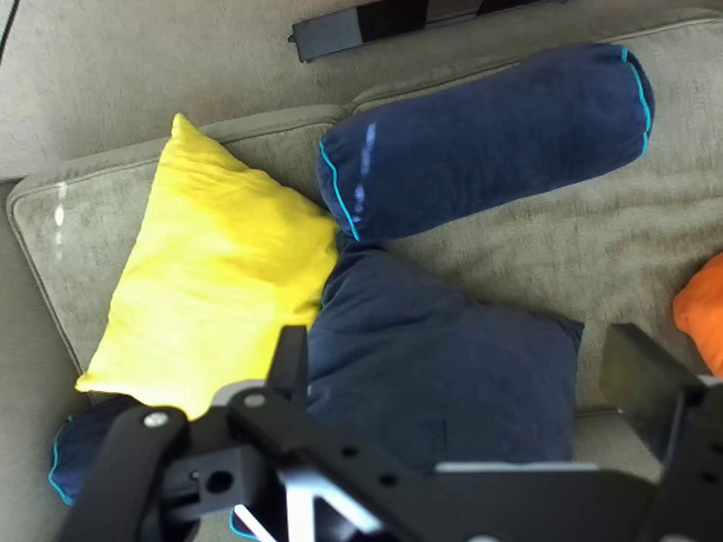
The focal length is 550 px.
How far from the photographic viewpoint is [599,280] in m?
0.849

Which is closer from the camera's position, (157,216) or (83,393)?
(157,216)

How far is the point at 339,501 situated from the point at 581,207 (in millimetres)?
825

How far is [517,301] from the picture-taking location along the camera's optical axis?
867 mm

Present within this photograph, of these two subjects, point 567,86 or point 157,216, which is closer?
point 567,86

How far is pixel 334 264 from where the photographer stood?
30.02 inches

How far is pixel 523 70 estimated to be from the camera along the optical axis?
681 millimetres

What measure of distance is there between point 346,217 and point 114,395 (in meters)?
0.546

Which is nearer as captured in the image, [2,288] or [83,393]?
[2,288]

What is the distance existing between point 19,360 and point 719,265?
1.076 meters

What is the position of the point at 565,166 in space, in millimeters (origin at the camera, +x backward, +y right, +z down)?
(-690, 252, -129)

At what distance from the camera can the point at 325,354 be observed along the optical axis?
2.270ft

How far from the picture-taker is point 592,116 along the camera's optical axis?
0.652 m

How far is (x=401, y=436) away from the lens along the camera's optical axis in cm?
63.9

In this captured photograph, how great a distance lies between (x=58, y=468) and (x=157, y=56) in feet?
2.903

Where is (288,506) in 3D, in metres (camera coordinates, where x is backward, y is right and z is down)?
(-0.098, -0.013, 0.042)

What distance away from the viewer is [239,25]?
1.209 metres
